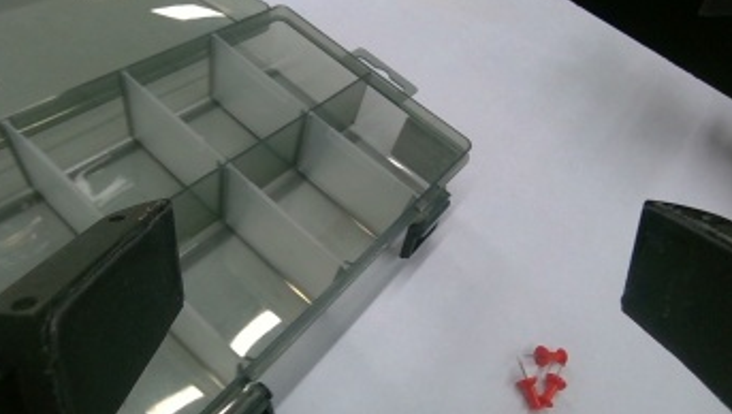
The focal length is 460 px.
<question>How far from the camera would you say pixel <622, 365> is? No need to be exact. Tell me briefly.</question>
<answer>23cm from the camera.</answer>
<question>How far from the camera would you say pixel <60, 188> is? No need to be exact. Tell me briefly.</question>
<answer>16cm from the camera.</answer>
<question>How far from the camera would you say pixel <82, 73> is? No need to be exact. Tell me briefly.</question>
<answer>23cm from the camera.</answer>
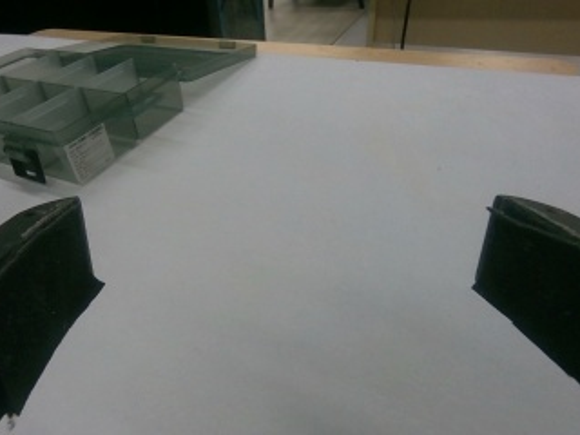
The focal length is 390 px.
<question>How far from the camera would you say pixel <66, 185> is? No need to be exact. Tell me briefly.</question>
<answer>26cm from the camera.</answer>
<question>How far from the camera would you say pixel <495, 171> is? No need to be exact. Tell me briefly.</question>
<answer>26cm from the camera.</answer>
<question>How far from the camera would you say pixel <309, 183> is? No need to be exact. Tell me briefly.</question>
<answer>26cm from the camera.</answer>
